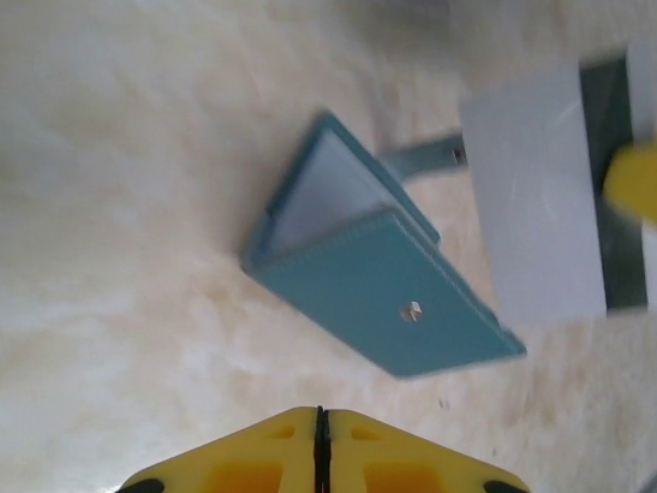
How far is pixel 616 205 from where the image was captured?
0.15m

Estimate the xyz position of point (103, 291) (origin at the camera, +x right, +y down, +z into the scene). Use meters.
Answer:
(-0.076, 0.015, 0.157)

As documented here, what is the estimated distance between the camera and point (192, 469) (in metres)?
0.07

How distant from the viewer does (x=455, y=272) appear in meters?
0.17

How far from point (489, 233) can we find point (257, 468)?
0.12m

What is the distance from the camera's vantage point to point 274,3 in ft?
0.66

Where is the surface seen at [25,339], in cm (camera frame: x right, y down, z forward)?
(-9.3, 2.9, 14.1)

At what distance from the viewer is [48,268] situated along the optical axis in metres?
0.14

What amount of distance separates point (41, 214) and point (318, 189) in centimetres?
11.1

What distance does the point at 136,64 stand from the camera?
16.3cm

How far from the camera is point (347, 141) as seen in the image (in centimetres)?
22.1

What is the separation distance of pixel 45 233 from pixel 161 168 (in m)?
0.04

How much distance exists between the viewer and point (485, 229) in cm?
16.2

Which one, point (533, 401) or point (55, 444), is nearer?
point (55, 444)

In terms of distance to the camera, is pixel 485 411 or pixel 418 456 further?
pixel 485 411

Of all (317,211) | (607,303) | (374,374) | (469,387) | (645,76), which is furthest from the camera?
(469,387)

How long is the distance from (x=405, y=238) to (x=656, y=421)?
638mm

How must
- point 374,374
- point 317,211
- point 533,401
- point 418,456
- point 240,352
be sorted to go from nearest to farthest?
point 418,456 < point 240,352 < point 317,211 < point 374,374 < point 533,401

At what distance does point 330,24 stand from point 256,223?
4.04 inches

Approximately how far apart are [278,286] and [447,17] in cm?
20.2

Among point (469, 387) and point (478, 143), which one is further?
point (469, 387)

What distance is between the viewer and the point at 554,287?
0.536 feet

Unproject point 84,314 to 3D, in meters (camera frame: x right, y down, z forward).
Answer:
(-0.080, 0.022, 0.152)
